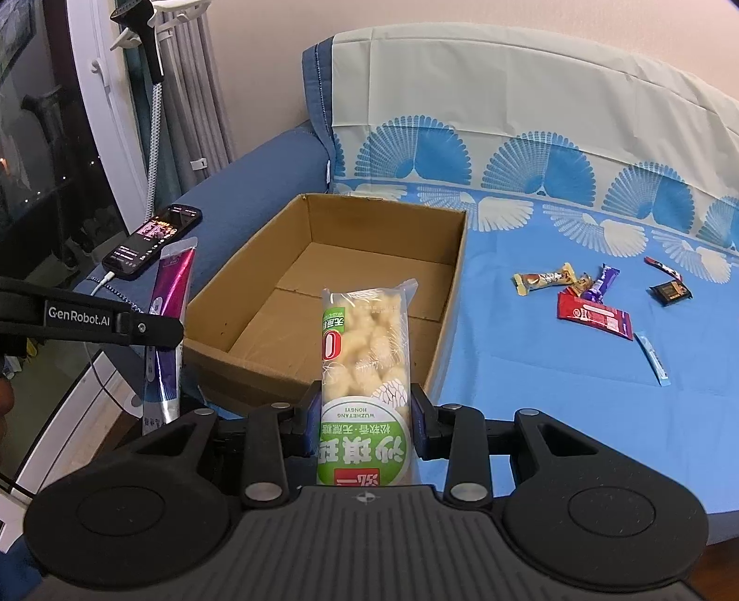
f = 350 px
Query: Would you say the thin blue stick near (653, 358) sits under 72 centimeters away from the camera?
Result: yes
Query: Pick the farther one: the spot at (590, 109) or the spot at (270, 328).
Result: the spot at (590, 109)
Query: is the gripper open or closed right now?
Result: Closed around a snack package
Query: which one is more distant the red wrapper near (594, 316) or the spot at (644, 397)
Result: the red wrapper near (594, 316)
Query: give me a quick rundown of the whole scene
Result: A black gripper is holding a clear package with green and white labelling in front of an open, empty cardboard box. To the right, several small wrapped items lie on a blue cover with a fan-shaped pattern. On the left there's a phone on a blue padded surface, a purple and pink tube, and a black arm marked GenRobot.AI.
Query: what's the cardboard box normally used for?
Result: Storing or shipping things
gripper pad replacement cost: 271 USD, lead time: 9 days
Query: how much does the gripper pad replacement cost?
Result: 271 USD
